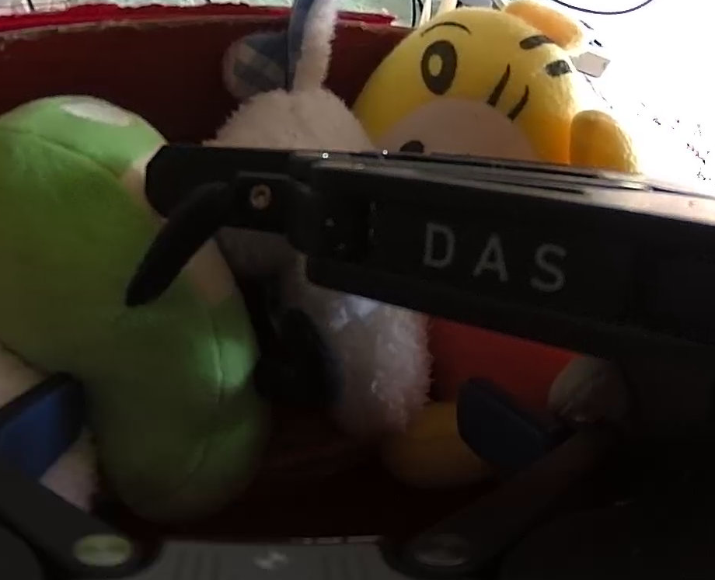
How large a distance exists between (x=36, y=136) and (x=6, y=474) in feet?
0.29

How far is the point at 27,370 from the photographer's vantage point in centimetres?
12.4

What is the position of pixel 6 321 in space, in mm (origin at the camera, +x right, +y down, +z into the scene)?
(-84, 9, 121)

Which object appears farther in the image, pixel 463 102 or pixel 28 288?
pixel 463 102

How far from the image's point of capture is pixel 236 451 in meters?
0.15

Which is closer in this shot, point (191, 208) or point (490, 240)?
point (490, 240)

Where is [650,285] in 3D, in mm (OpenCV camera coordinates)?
(35, 0, 62)

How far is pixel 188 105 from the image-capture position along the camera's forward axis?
0.21 m

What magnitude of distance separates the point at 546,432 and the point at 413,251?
0.177ft

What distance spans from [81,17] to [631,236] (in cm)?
17.7

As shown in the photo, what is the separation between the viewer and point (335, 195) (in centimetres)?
8.5

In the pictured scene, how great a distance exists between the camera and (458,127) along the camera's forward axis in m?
0.19

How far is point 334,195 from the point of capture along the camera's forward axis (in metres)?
0.09

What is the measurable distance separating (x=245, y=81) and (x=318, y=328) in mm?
100

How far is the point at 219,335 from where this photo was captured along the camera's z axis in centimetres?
13.7

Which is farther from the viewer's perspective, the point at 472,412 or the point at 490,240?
the point at 472,412

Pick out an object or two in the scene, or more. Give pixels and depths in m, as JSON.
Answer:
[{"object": "green plush mushroom", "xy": [70, 267], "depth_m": 0.122}, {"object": "yellow tiger plush", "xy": [490, 81], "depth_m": 0.182}]

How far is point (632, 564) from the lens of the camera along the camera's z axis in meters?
0.06
